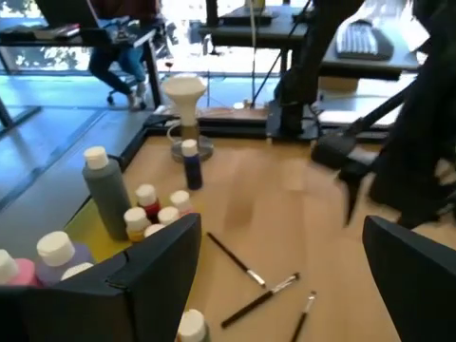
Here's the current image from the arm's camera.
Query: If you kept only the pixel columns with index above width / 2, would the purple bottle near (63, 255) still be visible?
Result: no
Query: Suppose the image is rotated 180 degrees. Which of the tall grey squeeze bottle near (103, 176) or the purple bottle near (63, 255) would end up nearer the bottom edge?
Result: the tall grey squeeze bottle
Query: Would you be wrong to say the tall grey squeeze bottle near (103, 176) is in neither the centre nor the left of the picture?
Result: yes
